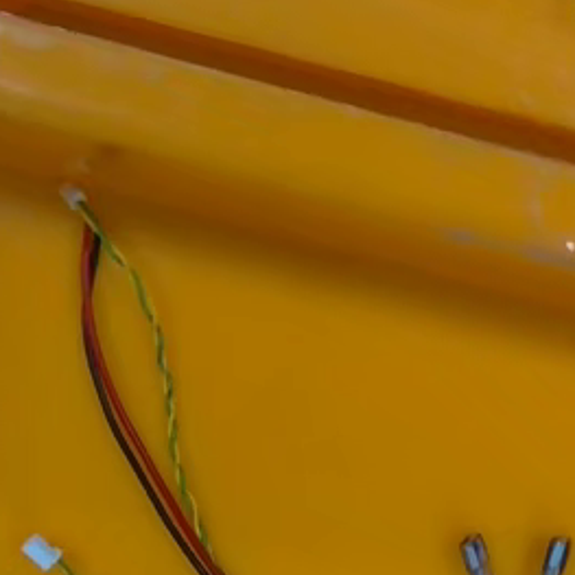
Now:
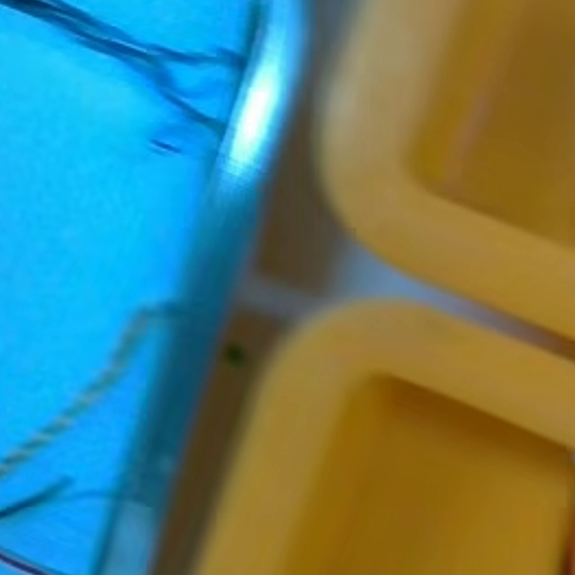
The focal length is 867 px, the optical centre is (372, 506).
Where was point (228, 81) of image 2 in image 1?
out of view
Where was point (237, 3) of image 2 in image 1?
out of view
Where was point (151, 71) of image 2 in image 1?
out of view
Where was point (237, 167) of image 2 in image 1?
out of view
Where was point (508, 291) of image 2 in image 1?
out of view
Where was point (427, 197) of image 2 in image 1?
out of view
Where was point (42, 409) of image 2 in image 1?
out of view
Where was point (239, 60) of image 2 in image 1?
out of view
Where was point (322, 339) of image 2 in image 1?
out of view
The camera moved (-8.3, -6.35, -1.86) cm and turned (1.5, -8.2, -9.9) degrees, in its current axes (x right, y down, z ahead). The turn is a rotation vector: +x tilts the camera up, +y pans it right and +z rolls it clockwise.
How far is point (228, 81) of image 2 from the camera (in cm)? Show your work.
Same point in image 1: out of view, so can't triangulate
Depth ≈ 22.0 cm
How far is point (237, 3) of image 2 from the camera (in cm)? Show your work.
Same point in image 1: out of view, so can't triangulate
Depth ≈ 21.5 cm
